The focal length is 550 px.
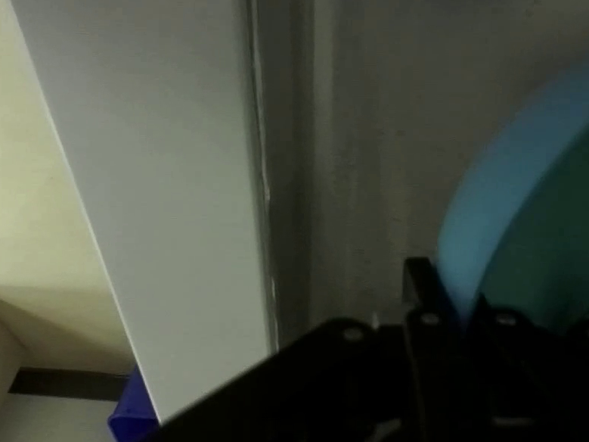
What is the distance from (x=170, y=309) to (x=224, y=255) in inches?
2.59

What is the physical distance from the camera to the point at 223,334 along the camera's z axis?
376mm

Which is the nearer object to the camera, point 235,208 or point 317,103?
point 235,208

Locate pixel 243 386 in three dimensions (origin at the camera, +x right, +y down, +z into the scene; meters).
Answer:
(-0.009, 0.030, 0.102)

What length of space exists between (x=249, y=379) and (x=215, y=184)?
0.200 meters

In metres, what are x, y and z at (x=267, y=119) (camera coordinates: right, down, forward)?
(-0.014, -0.052, 0.288)

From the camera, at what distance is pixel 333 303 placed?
0.559 metres

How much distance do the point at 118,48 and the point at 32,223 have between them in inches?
53.67

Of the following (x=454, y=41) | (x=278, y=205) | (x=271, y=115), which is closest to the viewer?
(x=271, y=115)

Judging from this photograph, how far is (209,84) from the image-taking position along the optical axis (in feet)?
0.857

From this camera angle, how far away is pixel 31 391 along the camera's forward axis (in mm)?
1926

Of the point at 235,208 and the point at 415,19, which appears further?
the point at 415,19

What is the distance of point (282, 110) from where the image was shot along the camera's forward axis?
31.8cm

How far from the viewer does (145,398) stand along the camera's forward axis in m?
1.642

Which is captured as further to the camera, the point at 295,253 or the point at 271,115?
the point at 295,253

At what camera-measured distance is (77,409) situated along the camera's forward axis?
73.08 inches

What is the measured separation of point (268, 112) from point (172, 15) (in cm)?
6.8

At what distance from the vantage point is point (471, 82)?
15.72 inches

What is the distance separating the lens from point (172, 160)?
29.1cm

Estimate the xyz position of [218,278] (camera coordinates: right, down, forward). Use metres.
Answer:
(-0.046, 0.035, 0.340)

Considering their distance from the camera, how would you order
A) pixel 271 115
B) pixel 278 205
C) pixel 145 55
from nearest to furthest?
1. pixel 145 55
2. pixel 271 115
3. pixel 278 205

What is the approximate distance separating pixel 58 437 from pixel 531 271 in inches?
75.80

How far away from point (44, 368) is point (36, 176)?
2.881 feet
